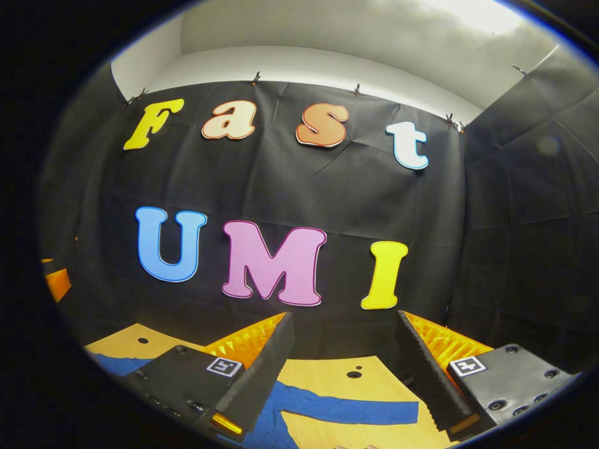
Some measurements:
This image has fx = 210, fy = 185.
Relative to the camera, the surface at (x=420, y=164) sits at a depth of 774 mm.
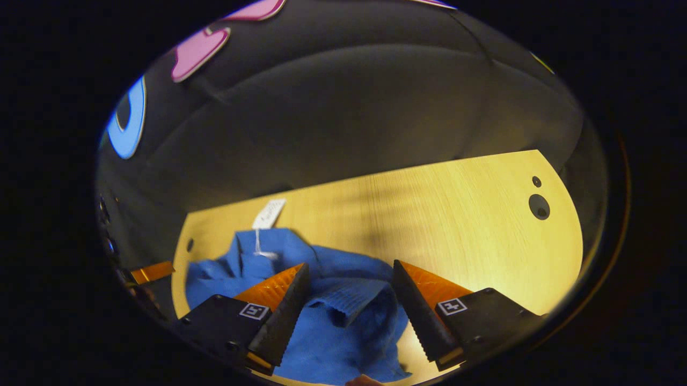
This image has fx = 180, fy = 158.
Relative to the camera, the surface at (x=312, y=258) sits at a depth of 233 mm.
